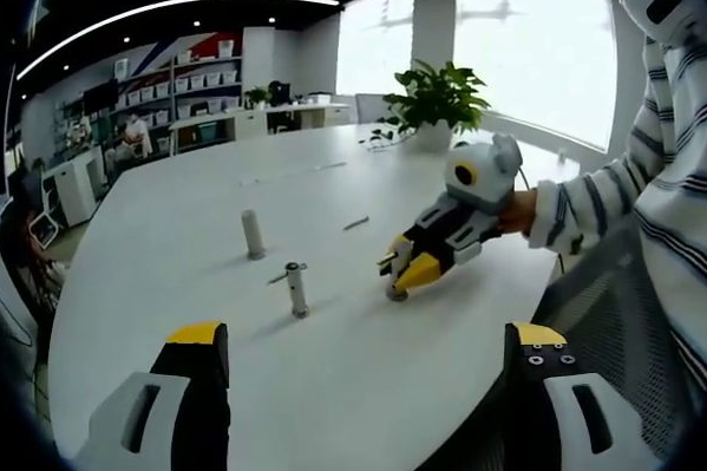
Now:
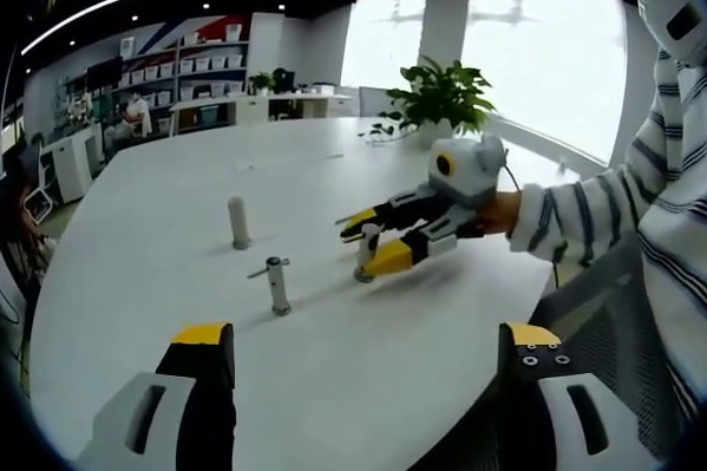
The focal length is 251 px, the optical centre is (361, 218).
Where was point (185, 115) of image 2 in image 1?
[184, 133]
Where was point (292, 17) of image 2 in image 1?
[282, 29]
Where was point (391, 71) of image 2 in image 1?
[385, 76]
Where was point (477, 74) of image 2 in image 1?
[470, 74]
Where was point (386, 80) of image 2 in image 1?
[381, 86]
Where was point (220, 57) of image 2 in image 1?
[214, 73]
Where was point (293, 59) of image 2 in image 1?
[287, 71]
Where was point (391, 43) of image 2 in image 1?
[382, 48]
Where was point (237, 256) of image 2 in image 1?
[252, 266]
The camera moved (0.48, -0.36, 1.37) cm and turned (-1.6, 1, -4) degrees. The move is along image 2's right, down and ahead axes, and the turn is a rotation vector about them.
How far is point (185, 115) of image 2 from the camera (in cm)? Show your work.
In image 1: (184, 133)
Lens distortion: too large to triangulate
Depth by eye ≈ 347.4 cm
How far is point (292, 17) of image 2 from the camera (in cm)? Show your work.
In image 1: (282, 29)
Lens distortion: too large to triangulate
Depth by eye ≈ 393.5 cm
